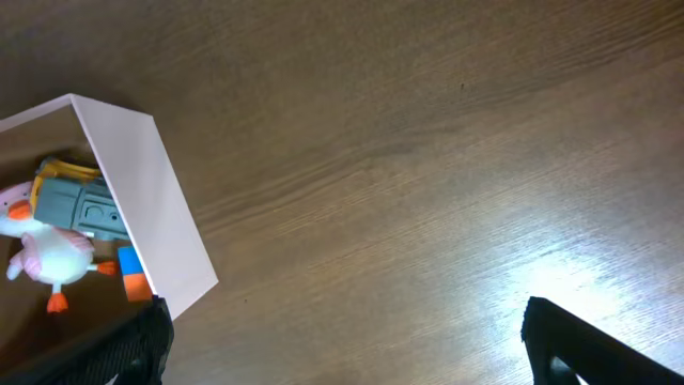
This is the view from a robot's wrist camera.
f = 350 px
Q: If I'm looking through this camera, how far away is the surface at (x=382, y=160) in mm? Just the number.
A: 351
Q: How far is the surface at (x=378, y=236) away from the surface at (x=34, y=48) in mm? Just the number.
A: 405
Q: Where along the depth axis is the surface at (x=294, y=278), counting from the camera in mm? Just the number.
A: 359
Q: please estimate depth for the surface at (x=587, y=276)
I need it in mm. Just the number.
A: 351
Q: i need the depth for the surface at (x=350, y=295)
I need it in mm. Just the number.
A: 358
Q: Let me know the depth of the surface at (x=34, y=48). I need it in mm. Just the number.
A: 356
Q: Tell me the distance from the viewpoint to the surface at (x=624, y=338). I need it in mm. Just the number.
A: 352
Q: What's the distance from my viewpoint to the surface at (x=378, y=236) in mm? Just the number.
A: 355
